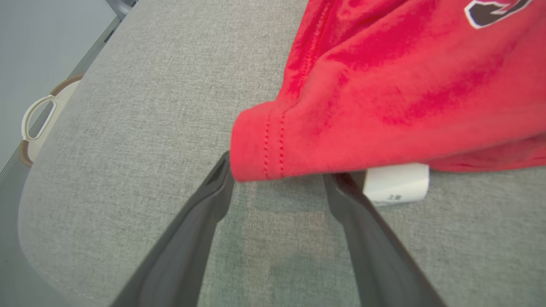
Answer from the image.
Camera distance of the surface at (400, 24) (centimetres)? Estimated at 11.4 cm.
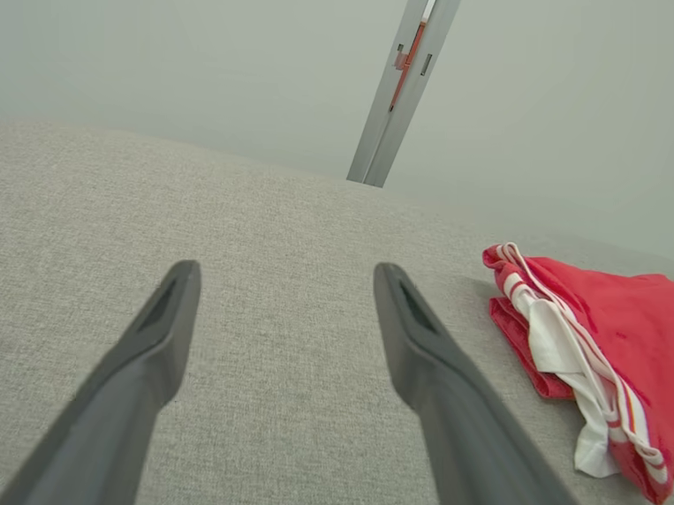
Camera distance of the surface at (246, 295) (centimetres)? Estimated at 27.7 cm.
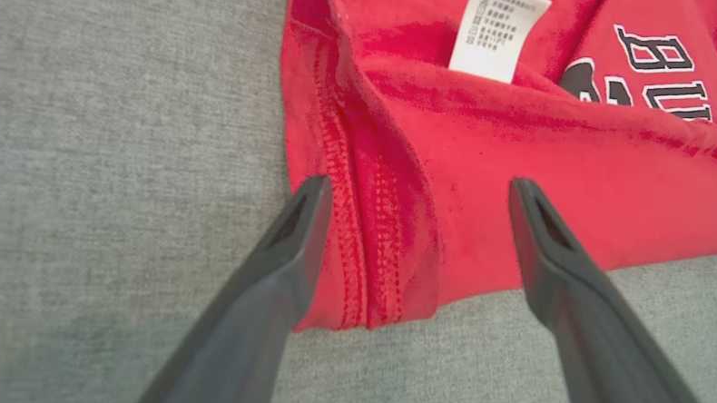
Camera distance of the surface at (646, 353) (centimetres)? Estimated at 6.2 cm.
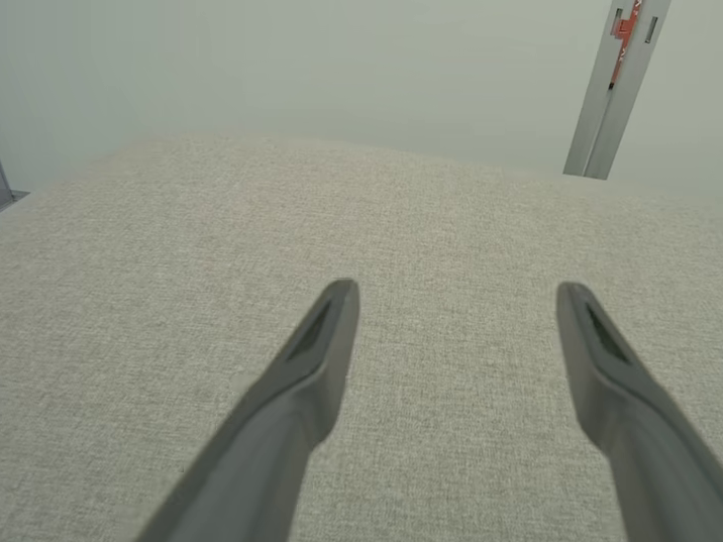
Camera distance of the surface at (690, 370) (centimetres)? Estimated at 24.0 cm.
